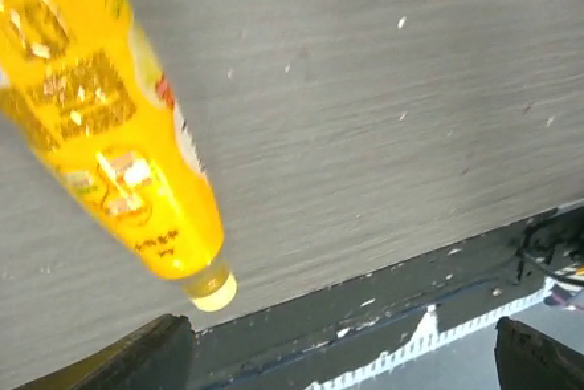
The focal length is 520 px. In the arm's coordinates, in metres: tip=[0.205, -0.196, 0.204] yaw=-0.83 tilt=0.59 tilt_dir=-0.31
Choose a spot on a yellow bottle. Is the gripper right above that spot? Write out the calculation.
Yellow bottle: pixel (33, 15)
Going straight down, the gripper lands at: (195, 154)
Gap right in the picture: about -0.051 m
Gap up in the picture: about 0.069 m
Picture right, in the arm's axes = (cos(yaw), sin(yaw)) = (cos(-0.83), sin(-0.83)) = (0.675, -0.738)
Picture up, in the arm's axes = (-sin(yaw), cos(yaw)) = (0.738, 0.675)
Move = gap right * picture right + gap up * picture up = -0.051 * (0.675, -0.738) + 0.069 * (0.738, 0.675) = (0.016, 0.084) m
Target = tip + move = (0.205, -0.196) + (0.016, 0.084) = (0.221, -0.112) m
Length of the move = sqrt(0.016^2 + 0.084^2) = 0.086 m
Lined up (within 0.02 m)? 0.086 >= 0.02, so no
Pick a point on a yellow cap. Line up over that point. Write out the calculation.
Yellow cap: pixel (211, 303)
Going straight down, the gripper lands at: (195, 154)
Gap right in the picture: about -0.003 m
Gap up in the picture: about -0.101 m
Picture right, in the arm's axes = (cos(yaw), sin(yaw)) = (cos(-0.83), sin(-0.83)) = (0.675, -0.738)
Picture up, in the arm's axes = (-sin(yaw), cos(yaw)) = (0.738, 0.675)
Move = gap right * picture right + gap up * picture up = -0.003 * (0.675, -0.738) + (-0.101) * (0.738, 0.675) = (-0.077, -0.066) m
Target = tip + move = (0.205, -0.196) + (-0.077, -0.066) = (0.128, -0.262) m
Length of the move = sqrt((-0.077)^2 + (-0.066)^2) = 0.101 m
Lined up before the move (within 0.02 m)? 0.101 >= 0.02, so no
